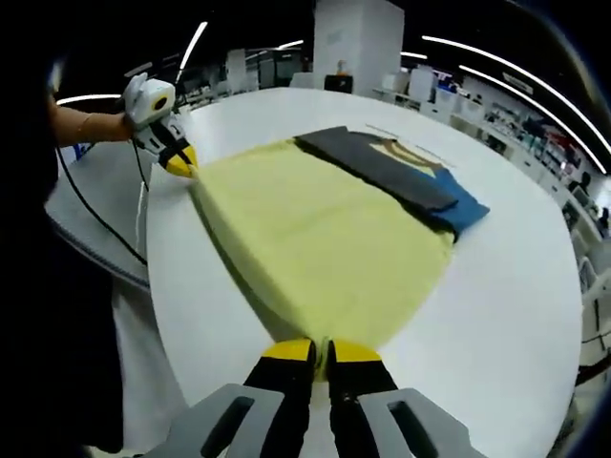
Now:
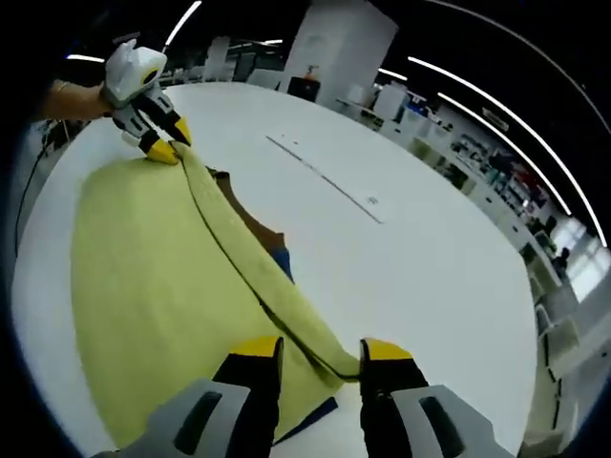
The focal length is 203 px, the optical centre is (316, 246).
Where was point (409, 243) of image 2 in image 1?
[475, 178]
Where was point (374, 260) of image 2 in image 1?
[462, 182]
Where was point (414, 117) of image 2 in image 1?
[446, 96]
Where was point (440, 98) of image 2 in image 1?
[463, 71]
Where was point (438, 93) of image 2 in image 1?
[459, 66]
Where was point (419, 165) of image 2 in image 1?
[465, 137]
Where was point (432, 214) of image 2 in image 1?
[483, 166]
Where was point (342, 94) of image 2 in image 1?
[376, 84]
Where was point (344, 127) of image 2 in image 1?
[402, 114]
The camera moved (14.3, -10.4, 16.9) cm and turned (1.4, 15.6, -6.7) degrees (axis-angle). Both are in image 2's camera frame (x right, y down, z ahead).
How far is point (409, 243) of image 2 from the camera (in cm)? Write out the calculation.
Same point in image 1: (475, 178)
Lens distortion: too large to triangulate
Estimated depth ~ 25.2 cm
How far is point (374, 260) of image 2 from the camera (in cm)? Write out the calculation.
Same point in image 1: (462, 182)
Lens distortion: too large to triangulate
Estimated depth ~ 21.0 cm
